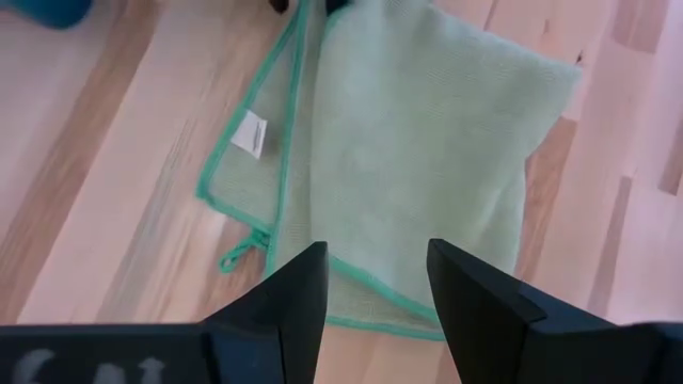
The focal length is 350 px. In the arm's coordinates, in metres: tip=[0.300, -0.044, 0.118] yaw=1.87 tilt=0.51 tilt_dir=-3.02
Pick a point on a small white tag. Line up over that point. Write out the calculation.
Small white tag: pixel (251, 134)
Going straight down, the gripper lands at: (342, 251)
Offset right in the image ≈ -0.063 m
Offset up in the image ≈ 0.079 m
Image right, in the arm's axes = (cos(yaw), sin(yaw)) = (cos(1.87), sin(1.87)) = (-0.295, 0.956)
Image up, in the arm's axes = (-sin(yaw), cos(yaw)) = (-0.956, -0.295)
Move = offset right × image right + offset up × image up = -0.063 × (-0.295, 0.956) + 0.079 × (-0.956, -0.295) = (-0.057, -0.084) m
Target = tip + move = (0.300, -0.044) + (-0.057, -0.084) = (0.243, -0.128) m
Distance to move = √((-0.057)² + (-0.084)²) = 0.102 m
Lined up to begin with (within 0.02 m)? 0.102 ≥ 0.02, so no
